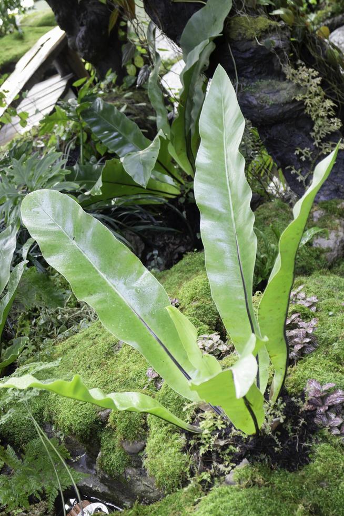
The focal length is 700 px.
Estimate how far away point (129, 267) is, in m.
1.140
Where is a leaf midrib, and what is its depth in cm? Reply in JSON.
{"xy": [233, 217], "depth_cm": 111.6}
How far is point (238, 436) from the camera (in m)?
1.082
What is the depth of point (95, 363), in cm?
143.3
